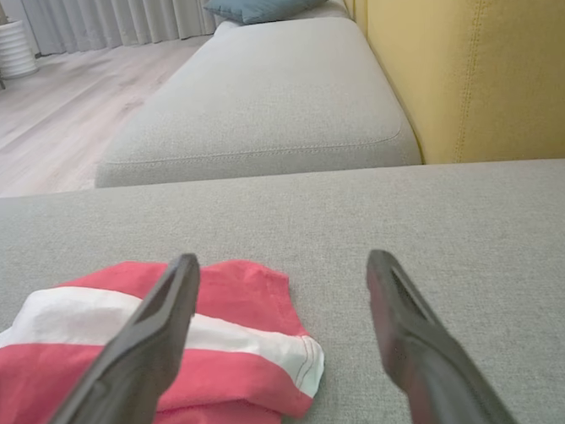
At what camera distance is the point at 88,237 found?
416 millimetres

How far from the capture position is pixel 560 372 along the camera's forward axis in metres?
0.240

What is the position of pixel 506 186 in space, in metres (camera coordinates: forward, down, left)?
(0.425, -0.026, -0.227)

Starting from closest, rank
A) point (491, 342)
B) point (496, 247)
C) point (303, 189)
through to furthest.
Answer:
point (491, 342), point (496, 247), point (303, 189)

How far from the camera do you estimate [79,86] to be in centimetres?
262.6

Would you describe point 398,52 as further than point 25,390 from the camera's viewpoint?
Yes

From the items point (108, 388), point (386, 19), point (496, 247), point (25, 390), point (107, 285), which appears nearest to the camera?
point (108, 388)

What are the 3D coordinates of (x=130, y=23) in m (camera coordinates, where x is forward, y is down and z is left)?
(3.649, -1.639, 1.322)

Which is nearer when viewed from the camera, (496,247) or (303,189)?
(496,247)

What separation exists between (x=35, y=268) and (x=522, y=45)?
59.2cm

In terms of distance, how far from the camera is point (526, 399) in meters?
0.228

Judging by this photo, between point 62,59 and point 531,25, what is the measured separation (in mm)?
3900

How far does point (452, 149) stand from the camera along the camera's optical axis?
0.614 meters

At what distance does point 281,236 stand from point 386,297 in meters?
0.285

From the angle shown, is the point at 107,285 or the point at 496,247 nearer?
the point at 107,285

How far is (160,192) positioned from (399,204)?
0.283 meters

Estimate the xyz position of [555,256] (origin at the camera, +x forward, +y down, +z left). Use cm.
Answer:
(32.2, 3.5, -21.2)

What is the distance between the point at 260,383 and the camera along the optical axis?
0.661ft

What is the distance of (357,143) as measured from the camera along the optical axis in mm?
661

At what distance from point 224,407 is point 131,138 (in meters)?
0.634

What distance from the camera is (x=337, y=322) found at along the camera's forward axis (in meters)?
0.286

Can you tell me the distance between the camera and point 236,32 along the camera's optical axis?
146.5 centimetres

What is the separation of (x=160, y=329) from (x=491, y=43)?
1.860ft
